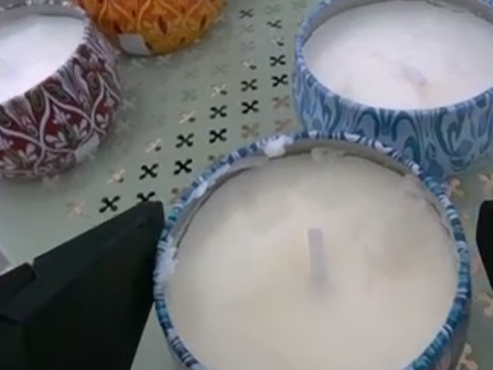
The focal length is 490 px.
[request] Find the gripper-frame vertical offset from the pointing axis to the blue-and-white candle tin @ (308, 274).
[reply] down by 0.006 meters
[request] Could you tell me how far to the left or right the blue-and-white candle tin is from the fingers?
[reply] left by 0.004 meters
